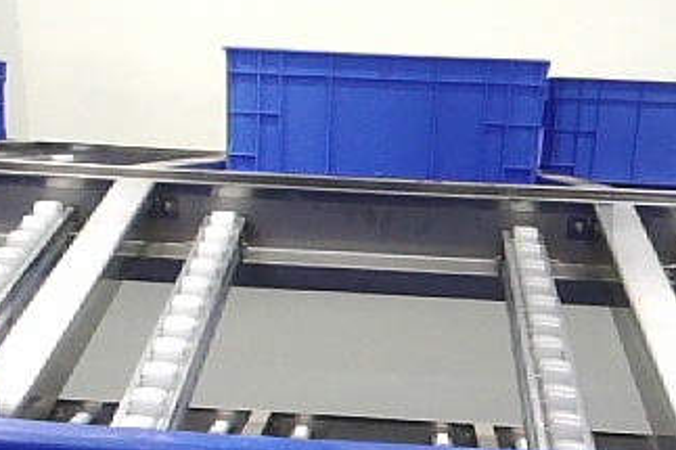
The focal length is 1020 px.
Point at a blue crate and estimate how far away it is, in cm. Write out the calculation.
Location: (321, 114)
Opposite edges: (228, 109), (540, 122)
Apparent size = sqrt((540 - 228)**2 + (122 - 109)**2) = 312 px
Actual size ~ 40.0 cm
Depth = focal length * actual size / apparent size = 1020 * 40.0 / 312 = 130.8 cm
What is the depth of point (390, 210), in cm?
100.7
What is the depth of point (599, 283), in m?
0.978
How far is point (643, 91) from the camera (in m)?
1.568
